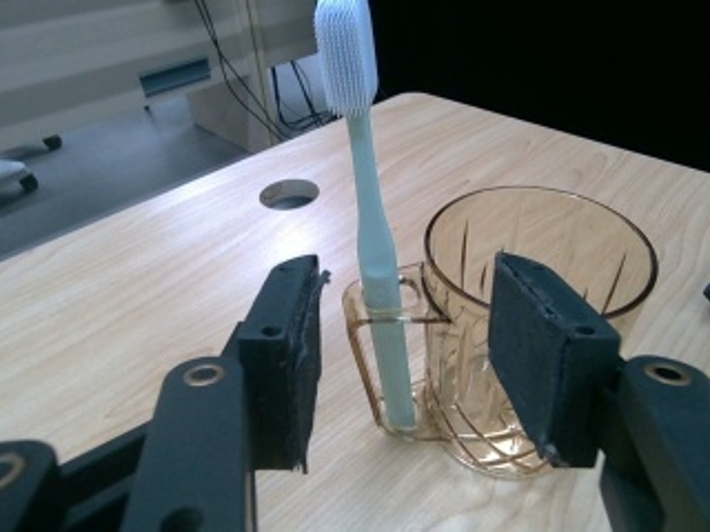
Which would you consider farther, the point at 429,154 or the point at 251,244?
the point at 429,154

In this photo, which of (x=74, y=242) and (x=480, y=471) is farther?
(x=74, y=242)

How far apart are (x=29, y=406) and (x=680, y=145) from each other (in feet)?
3.334

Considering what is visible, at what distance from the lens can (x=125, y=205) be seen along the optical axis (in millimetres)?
1721

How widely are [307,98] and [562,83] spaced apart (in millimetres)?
1324

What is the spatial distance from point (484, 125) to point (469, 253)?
1.096 ft

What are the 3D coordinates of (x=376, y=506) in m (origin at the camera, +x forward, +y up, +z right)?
(0.198, -0.100, 0.009)

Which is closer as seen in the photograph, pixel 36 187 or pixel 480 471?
pixel 480 471

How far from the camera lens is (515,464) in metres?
0.199

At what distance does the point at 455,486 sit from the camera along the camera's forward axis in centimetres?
20.3

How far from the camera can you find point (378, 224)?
146mm

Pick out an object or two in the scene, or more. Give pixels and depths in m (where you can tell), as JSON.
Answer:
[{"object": "cup", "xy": [540, 256]}, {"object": "toothbrush", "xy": [376, 222], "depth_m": 0.146}]

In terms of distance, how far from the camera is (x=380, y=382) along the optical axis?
196 mm

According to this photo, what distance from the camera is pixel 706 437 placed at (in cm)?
5.5

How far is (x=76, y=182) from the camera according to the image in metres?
1.869

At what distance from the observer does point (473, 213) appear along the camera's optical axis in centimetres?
19.2

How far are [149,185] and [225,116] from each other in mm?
423

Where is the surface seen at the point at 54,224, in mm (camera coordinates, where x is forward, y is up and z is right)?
(1645, 141, -1029)
